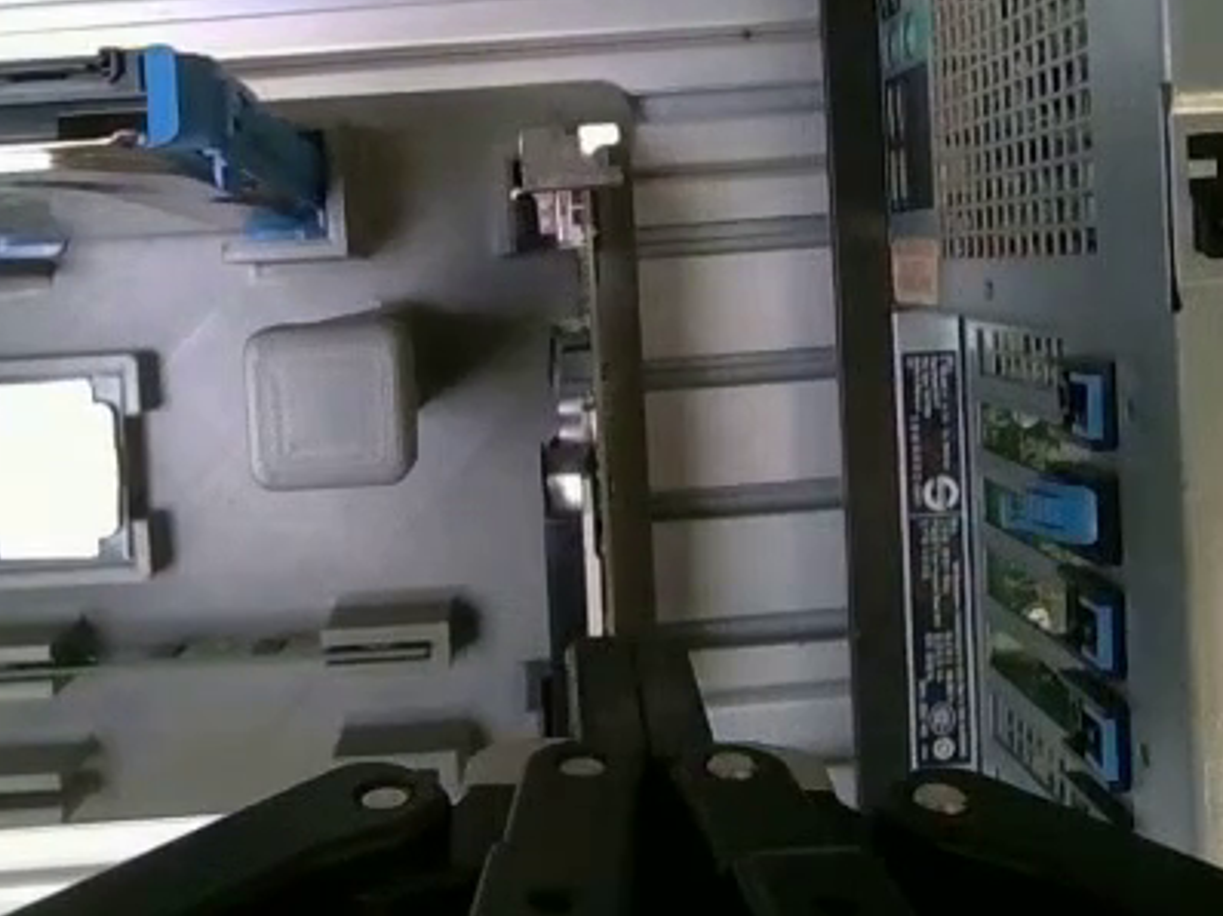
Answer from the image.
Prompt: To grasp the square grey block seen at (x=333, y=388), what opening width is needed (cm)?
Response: About 2.9 centimetres.

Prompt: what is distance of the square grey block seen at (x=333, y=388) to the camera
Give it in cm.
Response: 21.4 centimetres, roughly.

